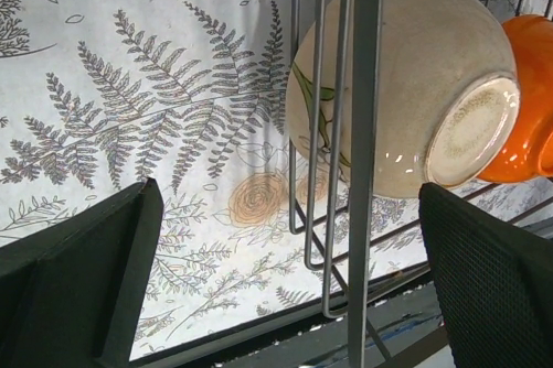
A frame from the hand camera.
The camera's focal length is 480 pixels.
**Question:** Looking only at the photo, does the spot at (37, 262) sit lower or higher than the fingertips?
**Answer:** Lower.

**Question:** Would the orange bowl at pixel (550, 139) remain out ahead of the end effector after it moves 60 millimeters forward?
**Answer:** Yes.

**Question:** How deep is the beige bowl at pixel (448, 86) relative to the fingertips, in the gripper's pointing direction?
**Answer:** 5.2 centimeters.

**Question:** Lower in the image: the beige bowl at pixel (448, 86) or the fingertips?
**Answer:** The fingertips.

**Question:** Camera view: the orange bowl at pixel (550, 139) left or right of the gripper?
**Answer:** Right.

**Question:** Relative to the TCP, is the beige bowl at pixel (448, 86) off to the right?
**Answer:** Yes.

